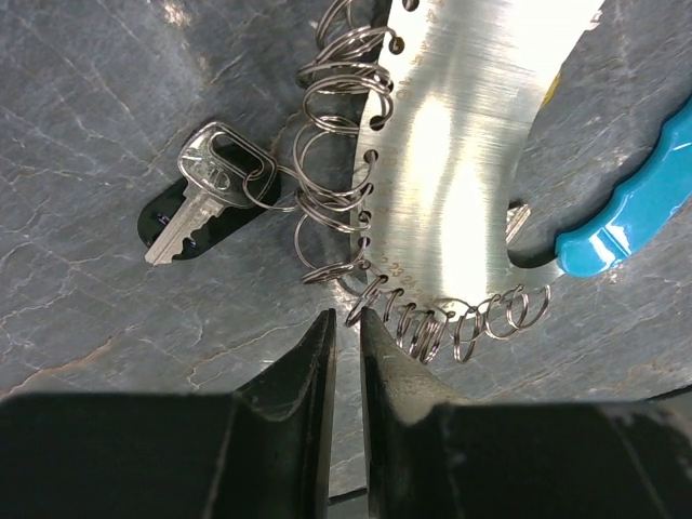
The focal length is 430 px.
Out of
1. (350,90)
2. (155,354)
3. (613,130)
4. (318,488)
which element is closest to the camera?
(318,488)

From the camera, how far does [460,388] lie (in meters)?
0.211

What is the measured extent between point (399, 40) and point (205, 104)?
5.1 centimetres

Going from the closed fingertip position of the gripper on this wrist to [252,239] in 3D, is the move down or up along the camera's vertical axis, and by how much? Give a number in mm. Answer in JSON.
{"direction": "up", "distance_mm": 26}

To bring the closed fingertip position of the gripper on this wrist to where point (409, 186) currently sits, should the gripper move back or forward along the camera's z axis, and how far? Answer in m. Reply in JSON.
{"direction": "back", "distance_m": 0.021}

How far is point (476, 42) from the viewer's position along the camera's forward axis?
106mm

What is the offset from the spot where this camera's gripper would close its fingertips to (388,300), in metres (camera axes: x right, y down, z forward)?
(0.015, -0.004, 0.010)

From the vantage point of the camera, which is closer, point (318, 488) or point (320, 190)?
point (318, 488)

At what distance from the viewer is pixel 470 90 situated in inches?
4.44

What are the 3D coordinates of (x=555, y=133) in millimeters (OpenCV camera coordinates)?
(62, -39, 129)

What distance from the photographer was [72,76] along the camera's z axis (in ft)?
0.328

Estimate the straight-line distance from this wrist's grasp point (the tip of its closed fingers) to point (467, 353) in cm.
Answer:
7.2

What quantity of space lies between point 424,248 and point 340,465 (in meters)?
0.162

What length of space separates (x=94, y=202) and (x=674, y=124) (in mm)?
176

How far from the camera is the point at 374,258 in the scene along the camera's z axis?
0.145 metres

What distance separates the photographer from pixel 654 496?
2.9cm

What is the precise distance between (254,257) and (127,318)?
0.174 ft

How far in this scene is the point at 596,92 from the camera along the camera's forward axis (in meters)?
0.122

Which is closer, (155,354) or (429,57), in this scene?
(429,57)

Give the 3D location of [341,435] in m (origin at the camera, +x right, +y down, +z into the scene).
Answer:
(-0.006, 0.092, 0.223)

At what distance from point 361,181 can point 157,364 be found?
0.367ft

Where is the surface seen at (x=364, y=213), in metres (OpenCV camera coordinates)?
(0.004, -0.015, 0.133)

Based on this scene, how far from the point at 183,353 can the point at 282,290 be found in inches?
1.98

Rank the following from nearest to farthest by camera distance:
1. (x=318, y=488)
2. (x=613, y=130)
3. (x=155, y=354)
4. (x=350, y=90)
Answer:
(x=318, y=488)
(x=350, y=90)
(x=613, y=130)
(x=155, y=354)

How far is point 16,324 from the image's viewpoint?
0.145m

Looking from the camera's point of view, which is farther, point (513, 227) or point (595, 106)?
point (513, 227)

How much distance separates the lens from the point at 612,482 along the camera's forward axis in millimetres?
30
